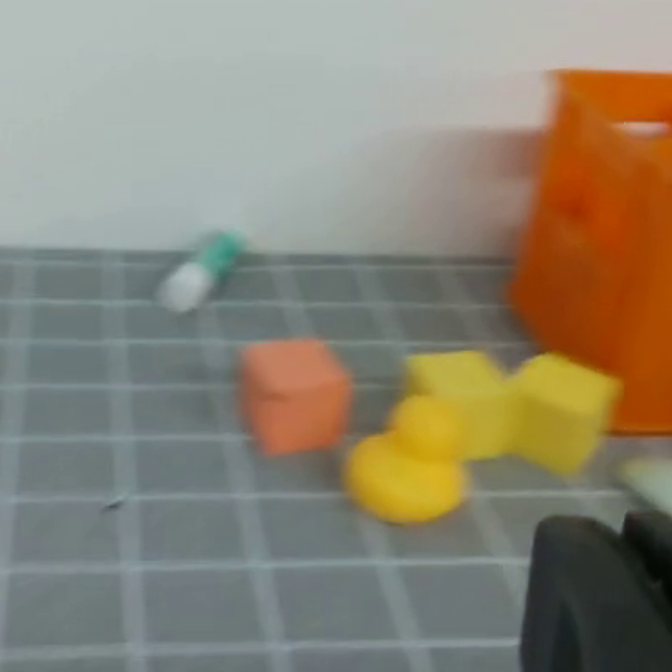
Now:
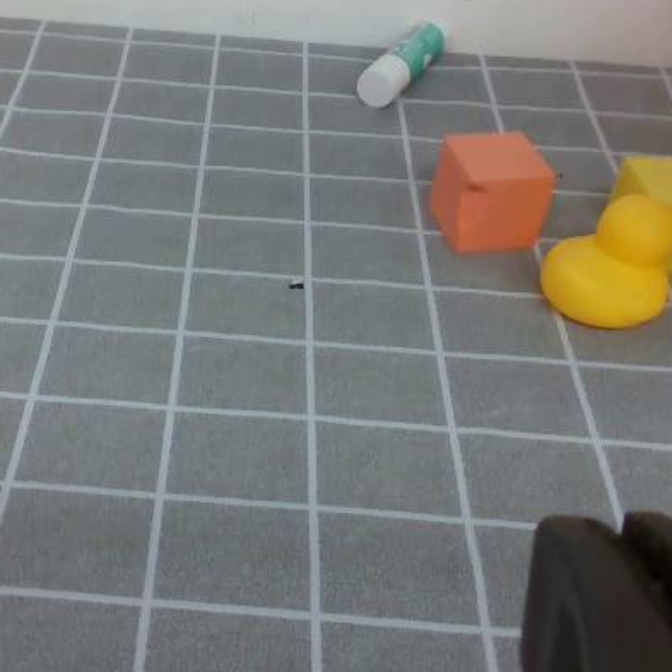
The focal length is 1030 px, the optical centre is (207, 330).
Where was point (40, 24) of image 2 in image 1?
out of view
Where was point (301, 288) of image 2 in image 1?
[118, 508]
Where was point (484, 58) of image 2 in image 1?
[278, 257]
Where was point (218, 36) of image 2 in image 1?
[21, 250]
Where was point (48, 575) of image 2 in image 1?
out of view
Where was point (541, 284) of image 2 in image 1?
[346, 483]
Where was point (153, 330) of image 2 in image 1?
out of view
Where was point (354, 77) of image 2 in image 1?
[157, 284]
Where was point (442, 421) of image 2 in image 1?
[266, 638]
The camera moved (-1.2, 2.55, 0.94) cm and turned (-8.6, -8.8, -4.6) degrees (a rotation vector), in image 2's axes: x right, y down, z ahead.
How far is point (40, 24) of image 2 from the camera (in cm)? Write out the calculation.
Same point in image 1: out of view, so can't triangulate
Depth by eye ≈ 59.9 cm
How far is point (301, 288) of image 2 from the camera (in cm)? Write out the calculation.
Same point in image 1: (118, 508)
Lens distortion: small
With the camera's turn undone = (118, 508) rotated by (8.6, 8.8, 4.6) degrees = (269, 350)
Disparity in y = 350 - 288 = 62 px
Pixels from centre = 350 - 330 = 20 px
Depth = (focal length · move down - pixels from centre · move ahead) / disparity = (1030 · 2.55 - 20 · 0.94) / 62 = (2626.5 - 18.8) / 62 = 2607.7 / 62 = 42.1 cm
